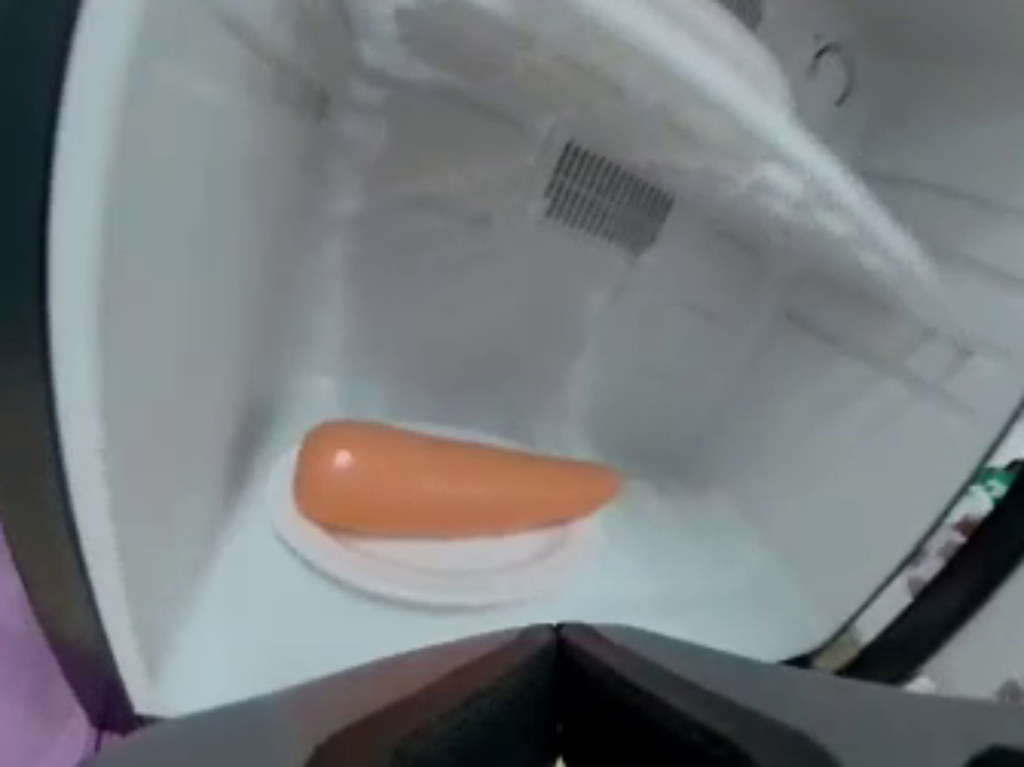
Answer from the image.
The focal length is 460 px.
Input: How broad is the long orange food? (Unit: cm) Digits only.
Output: 4.4
